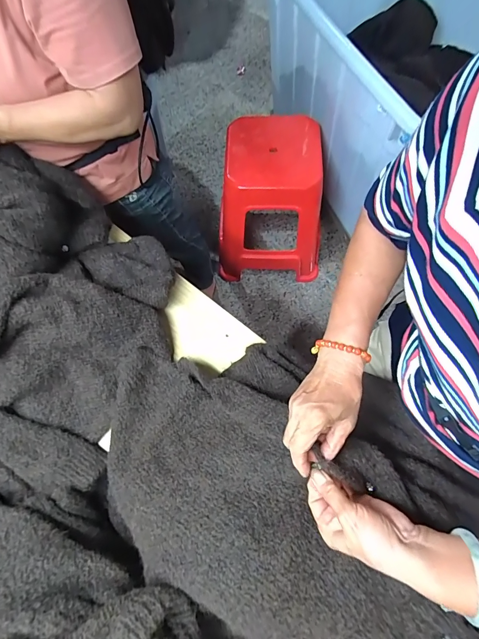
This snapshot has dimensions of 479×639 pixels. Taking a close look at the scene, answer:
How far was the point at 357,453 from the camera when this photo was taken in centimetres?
40.4

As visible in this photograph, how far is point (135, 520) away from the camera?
17.17 inches

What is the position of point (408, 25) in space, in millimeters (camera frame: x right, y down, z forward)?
(618, -1074, 1235)

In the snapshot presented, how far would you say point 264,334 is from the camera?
1.365 meters

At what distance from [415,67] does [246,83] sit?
0.970 metres

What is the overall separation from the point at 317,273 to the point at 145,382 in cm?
102.7

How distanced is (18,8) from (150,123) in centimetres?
27.0

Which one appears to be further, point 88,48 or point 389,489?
point 88,48

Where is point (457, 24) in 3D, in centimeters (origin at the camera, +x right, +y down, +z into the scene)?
(76.9, -104.2, 119.4)

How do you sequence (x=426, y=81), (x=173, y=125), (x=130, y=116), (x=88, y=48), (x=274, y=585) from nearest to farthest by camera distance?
(x=274, y=585)
(x=88, y=48)
(x=130, y=116)
(x=426, y=81)
(x=173, y=125)

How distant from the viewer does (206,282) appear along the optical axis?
4.337ft

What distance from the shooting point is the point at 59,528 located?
446 mm

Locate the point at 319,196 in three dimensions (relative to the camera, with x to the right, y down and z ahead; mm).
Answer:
(257, -394, 1084)

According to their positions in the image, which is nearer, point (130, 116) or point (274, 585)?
point (274, 585)

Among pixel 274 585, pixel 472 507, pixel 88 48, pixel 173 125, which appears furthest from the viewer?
pixel 173 125

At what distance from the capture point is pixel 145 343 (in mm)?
582

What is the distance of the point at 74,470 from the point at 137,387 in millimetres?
151

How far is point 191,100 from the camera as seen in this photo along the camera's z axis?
185.4 cm

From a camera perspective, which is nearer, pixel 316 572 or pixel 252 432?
pixel 316 572

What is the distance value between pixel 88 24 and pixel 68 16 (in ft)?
0.079

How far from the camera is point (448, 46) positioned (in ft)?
4.024

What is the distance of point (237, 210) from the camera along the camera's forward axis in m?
1.104

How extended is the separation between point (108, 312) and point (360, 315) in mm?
395
